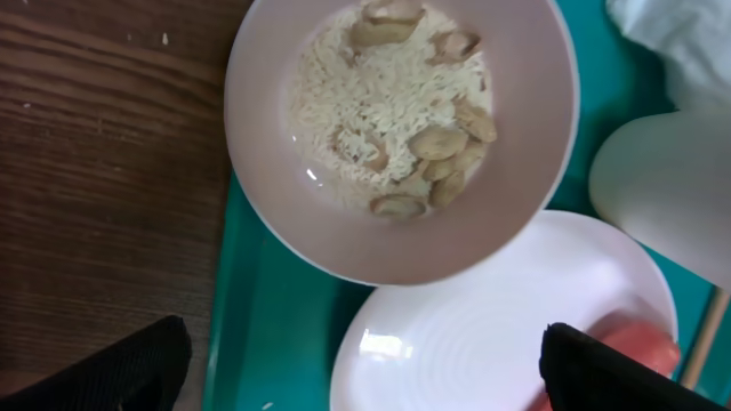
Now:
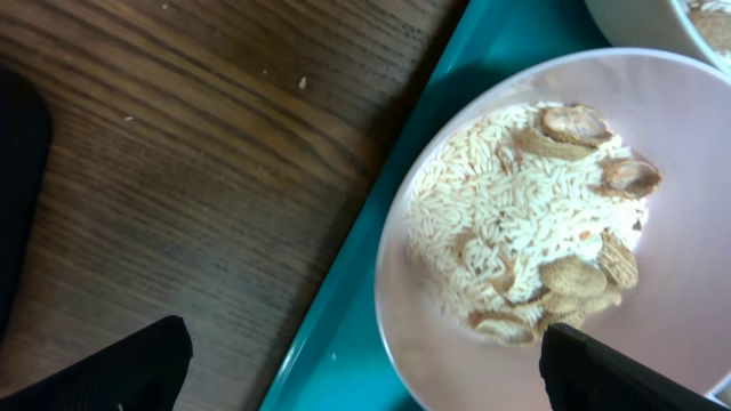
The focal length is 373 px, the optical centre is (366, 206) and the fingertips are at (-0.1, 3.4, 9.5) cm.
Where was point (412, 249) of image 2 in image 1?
[301, 157]
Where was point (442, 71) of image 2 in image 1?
out of view
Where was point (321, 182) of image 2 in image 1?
[208, 120]
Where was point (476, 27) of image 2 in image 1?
out of view
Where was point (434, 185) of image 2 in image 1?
[300, 96]
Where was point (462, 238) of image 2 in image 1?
[336, 134]
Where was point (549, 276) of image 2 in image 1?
[415, 147]
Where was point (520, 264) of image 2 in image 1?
[390, 144]
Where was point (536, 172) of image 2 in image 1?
[377, 60]
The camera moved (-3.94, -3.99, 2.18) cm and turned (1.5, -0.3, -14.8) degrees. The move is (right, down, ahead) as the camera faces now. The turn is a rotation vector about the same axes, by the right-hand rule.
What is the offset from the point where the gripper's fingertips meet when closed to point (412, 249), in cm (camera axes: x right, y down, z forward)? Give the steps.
Match in image 1: (301, 157)
Lens distortion: small
Corrected for the turn = (301, 157) rotated by (-1.5, 0.3, 14.8) degrees = (317, 152)
Disparity in y = 152 − 249 = -97 px
Pixels from centre = 152 − 206 = -54 px
Depth = (focal length × move down − pixels from centre × move ahead) / disparity = (373 × (-3.99) − (-54) × 2.18) / (-97) = (-1488.27 − (-117.72)) / (-97) = -1370.55 / (-97) = 14.1 cm
Right of the camera = (x − centre x) × depth / focal length = (412 − 366) × 14.1 / 373 = 1.7 cm
Down from the camera = (y − centre y) × depth / focal length = (249 − 206) × 14.1 / 373 = 1.6 cm
From the fingertips = (right, down, depth) − fingertips = (1.7, 1.6, 14.1) − (-0.1, 3.4, 9.5) = (1.8, -1.8, 4.6) cm
Between the fingers? no
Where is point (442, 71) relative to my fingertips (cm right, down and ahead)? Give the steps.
Match in image 1: out of view, so can't triangulate
Depth by eye ≈ 12.1 cm
Right of the camera = (x − centre x) × depth / focal length = (442 − 366) × 12.1 / 373 = 2.5 cm
Down from the camera = (y − centre y) × depth / focal length = (71 − 206) × 12.1 / 373 = -4.4 cm
From the fingertips = (right, down, depth) − fingertips = (2.5, -4.4, 12.1) − (-0.1, 3.4, 9.5) = (2.6, -7.8, 2.6) cm
Between the fingers? no
